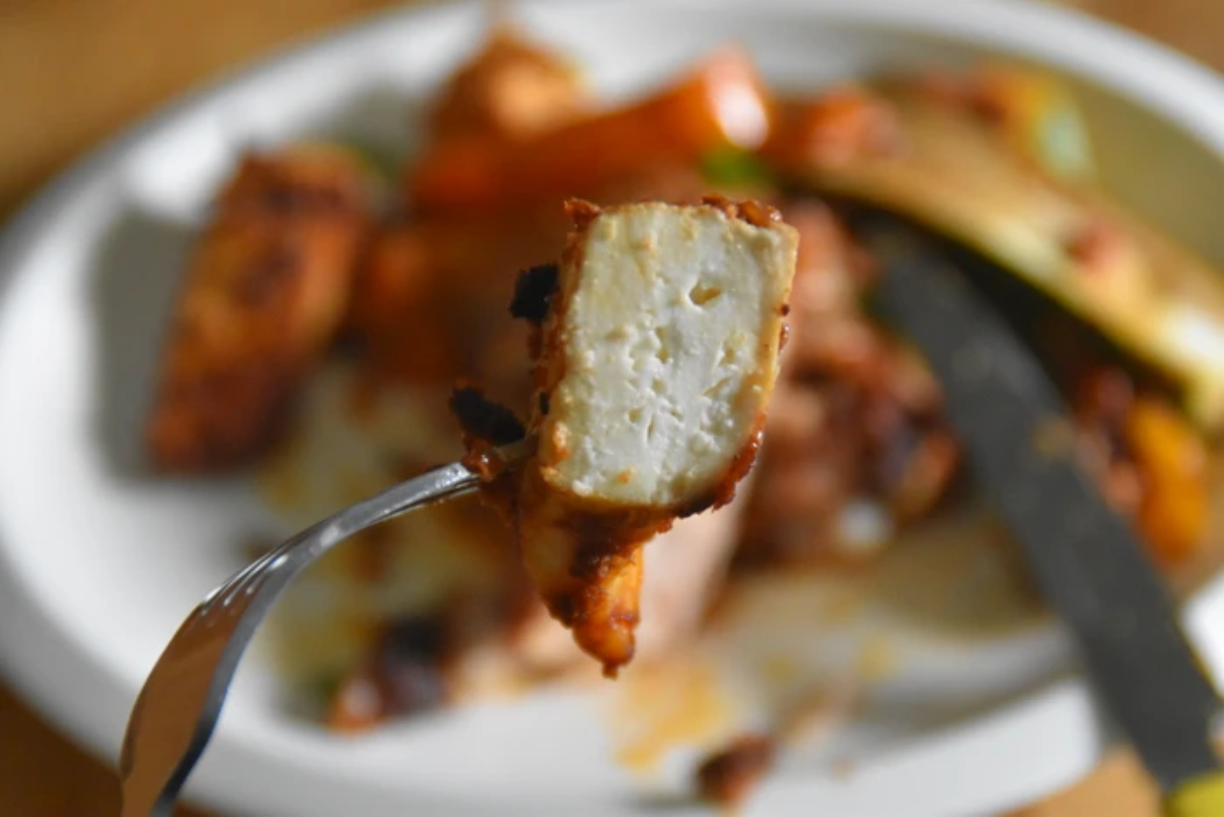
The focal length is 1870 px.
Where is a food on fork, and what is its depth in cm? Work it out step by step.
Location: (644, 392)
Edges: (574, 637), (703, 203)
Span in the image = √((703 - 574)² + (637 - 203)²) = 453 px
Real span ≈ 3.8 cm
Distance from the camera = focal length × real span / span in the image = 1870 × 3.8 / 453 = 15.7 cm
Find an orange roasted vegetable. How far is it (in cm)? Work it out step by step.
Location: (600, 146)
Edges: (411, 198), (765, 97)
Span in the image = √((765 - 411)² + (198 - 97)²) = 368 px
Real span ≈ 5.2 cm
Distance from the camera = focal length × real span / span in the image = 1870 × 5.2 / 368 = 26.4 cm
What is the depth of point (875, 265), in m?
0.257
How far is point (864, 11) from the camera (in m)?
0.295
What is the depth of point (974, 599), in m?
0.240
